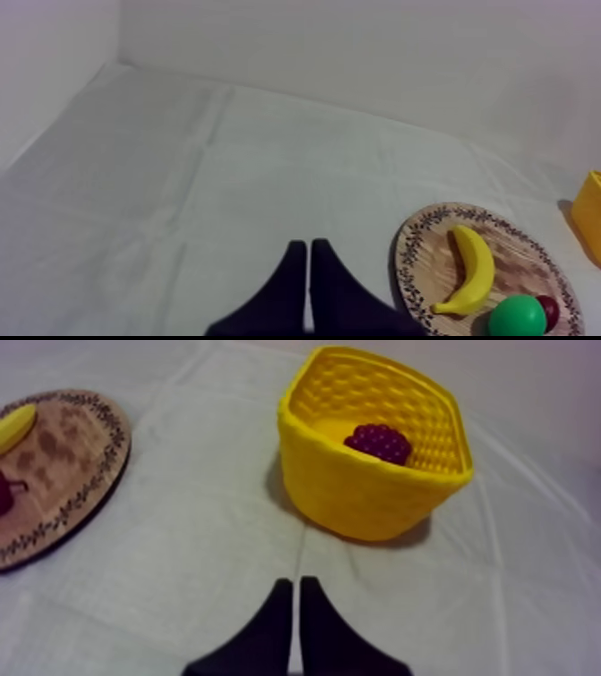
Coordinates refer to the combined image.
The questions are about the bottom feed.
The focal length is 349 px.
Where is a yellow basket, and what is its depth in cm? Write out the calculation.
Location: (358, 505)
Endpoints: (283, 396), (448, 497)
Size in the image = sqrt((448 - 283)^2 + (497 - 396)^2) = 193 px
True size: about 16.1 cm
Depth = focal length * true size / size in the image = 349 * 16.1 / 193 = 29.1 cm
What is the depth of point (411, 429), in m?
0.427
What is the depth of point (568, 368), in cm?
51.0
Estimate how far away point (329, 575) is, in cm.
30.3
